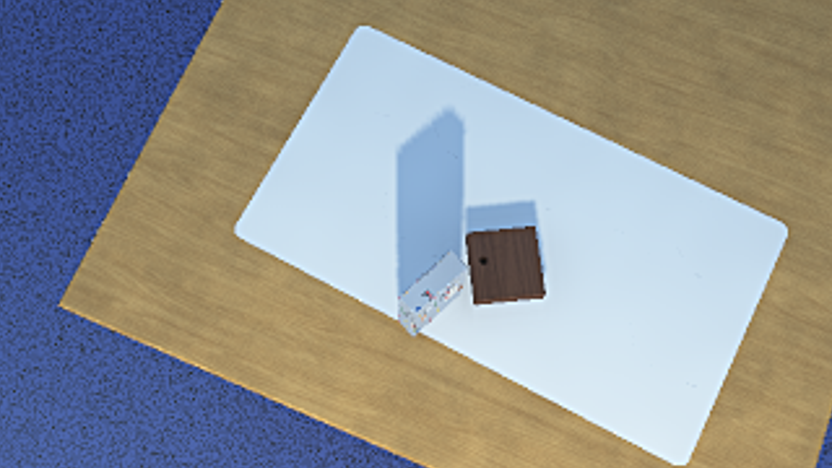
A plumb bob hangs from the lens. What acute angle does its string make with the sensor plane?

72°

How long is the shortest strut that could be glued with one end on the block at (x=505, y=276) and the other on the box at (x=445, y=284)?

0.5 inches

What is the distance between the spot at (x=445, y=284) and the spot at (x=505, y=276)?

4.5 inches

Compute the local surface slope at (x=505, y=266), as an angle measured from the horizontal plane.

0°

